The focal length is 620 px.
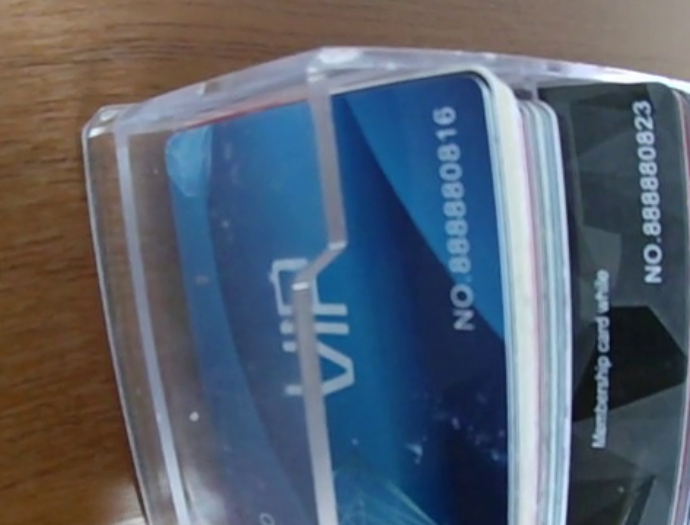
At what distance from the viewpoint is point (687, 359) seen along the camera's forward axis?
80mm

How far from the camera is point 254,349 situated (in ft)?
0.275

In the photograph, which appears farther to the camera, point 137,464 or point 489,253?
point 137,464

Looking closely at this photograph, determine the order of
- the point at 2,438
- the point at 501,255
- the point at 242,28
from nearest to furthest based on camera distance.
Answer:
the point at 501,255, the point at 2,438, the point at 242,28

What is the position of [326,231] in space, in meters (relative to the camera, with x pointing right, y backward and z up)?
(-0.002, -0.073, 0.004)

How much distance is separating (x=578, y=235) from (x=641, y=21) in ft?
0.568

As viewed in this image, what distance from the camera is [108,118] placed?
9.6cm

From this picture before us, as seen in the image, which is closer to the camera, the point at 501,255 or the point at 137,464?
the point at 501,255

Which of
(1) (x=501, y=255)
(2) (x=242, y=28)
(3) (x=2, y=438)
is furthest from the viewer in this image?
(2) (x=242, y=28)

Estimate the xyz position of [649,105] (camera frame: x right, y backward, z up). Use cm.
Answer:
(4.2, -7.5, 2.3)

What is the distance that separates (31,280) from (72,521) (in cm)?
4.3

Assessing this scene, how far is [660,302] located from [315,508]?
57 millimetres

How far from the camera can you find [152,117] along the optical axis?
0.308 feet

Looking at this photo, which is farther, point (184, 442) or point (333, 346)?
point (184, 442)

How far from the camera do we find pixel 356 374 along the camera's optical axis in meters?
0.075

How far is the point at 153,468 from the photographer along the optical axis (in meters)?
0.103

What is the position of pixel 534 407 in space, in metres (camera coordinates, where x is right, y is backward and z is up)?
(0.023, -0.070, -0.017)

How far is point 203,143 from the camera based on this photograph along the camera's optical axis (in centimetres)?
8.5

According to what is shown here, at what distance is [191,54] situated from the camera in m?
0.105

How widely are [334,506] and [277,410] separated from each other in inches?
0.61

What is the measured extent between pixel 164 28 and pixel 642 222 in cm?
8.5

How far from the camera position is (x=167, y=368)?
0.323 ft

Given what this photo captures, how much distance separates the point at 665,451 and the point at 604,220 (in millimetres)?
37
